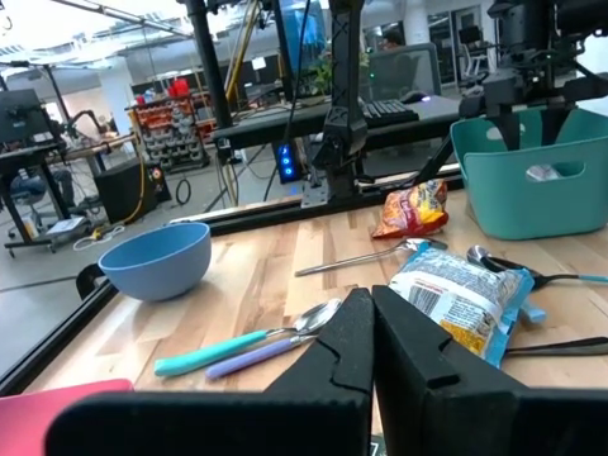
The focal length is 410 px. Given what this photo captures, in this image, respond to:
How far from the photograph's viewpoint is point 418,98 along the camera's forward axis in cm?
154.3

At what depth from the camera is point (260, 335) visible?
1.350 feet

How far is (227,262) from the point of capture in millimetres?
627

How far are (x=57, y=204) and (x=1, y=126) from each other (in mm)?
717

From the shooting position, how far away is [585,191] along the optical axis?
1.463 ft

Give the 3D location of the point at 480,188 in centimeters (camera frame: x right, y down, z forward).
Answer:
(21.9, -4.9, 49.5)

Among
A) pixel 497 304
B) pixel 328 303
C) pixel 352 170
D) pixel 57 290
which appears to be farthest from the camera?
pixel 57 290

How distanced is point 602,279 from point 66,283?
9.674ft

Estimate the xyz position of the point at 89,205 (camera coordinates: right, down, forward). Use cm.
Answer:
(-197.2, -20.3, 389.9)

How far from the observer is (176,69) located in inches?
186.13

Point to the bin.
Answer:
(535,126)

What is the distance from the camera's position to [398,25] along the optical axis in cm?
393.6

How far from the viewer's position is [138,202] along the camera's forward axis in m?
3.80

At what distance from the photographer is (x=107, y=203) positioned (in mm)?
3670

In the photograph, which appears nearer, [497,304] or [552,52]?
[497,304]

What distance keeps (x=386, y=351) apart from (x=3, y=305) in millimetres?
3127

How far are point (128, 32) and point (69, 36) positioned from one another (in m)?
0.58

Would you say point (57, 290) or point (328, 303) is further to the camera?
point (57, 290)
